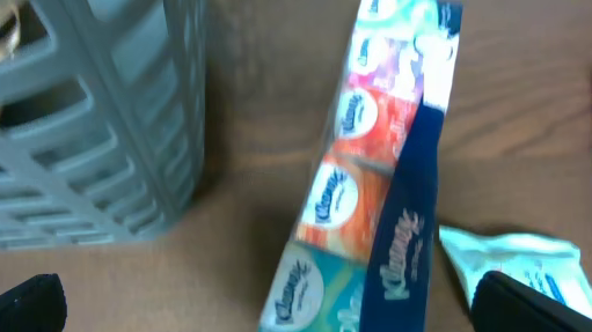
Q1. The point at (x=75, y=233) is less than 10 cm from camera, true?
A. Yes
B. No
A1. B. No

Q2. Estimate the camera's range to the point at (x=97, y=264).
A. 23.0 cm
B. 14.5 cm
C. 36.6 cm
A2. A. 23.0 cm

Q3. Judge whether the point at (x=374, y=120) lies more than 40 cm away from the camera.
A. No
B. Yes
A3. A. No

